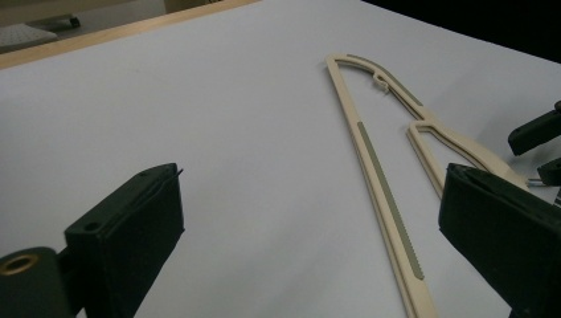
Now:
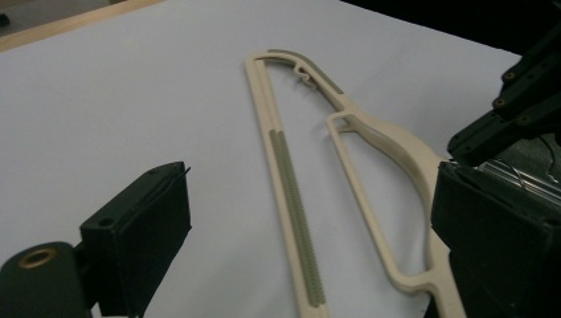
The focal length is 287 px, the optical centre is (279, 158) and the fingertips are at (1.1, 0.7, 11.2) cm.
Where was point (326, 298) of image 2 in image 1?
[424, 275]
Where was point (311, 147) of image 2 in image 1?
[396, 150]
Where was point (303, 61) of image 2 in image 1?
[381, 70]
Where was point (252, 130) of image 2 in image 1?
[336, 127]
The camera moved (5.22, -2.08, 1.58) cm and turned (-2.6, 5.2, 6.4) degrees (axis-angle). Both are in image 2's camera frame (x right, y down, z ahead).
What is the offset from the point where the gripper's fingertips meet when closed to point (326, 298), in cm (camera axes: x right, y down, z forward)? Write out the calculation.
Same point in image 1: (424, 275)
Lens distortion: small
Corrected for the turn = (424, 275) rotated by (2.6, -5.2, -6.4) degrees = (401, 241)
Disparity in x = 401 - 326 = 75 px
Pixels from centre = 401 - 279 = 122 px
Depth = (focal length * move right - pixels from centre * move ahead) / disparity = (287 * 5.22 - 122 * 1.58) / 75 = (1498.14 - 192.76) / 75 = 1305.38 / 75 = 17.4 cm
Right of the camera = (x - centre x) * depth / focal length = (326 - 279) * 17.4 / 287 = 2.8 cm
Down from the camera = (y - centre y) * depth / focal length = (298 - 158) * 17.4 / 287 = 8.5 cm
From the fingertips = (right, down, depth) - fingertips = (2.8, 8.5, 17.4) - (1.1, 0.7, 11.2) = (1.7, 7.8, 6.2) cm
Between the fingers? no
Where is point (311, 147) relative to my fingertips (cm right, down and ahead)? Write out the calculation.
Same point in image 1: (396, 150)
Lens distortion: small
Corrected for the turn = (396, 150) rotated by (2.6, -5.2, -6.4) degrees = (365, 126)
Disparity in x = 365 - 311 = 54 px
Pixels from centre = 365 - 279 = 86 px
Depth = (focal length * move right - pixels from centre * move ahead) / disparity = (287 * 5.22 - 86 * 1.58) / 54 = (1498.14 - 135.88) / 54 = 1362.26 / 54 = 25.2 cm
Right of the camera = (x - centre x) * depth / focal length = (311 - 279) * 25.2 / 287 = 2.8 cm
Down from the camera = (y - centre y) * depth / focal length = (147 - 158) * 25.2 / 287 = -1.0 cm
From the fingertips = (right, down, depth) - fingertips = (2.8, -1.0, 25.2) - (1.1, 0.7, 11.2) = (1.7, -1.7, 14.0) cm
Between the fingers? no
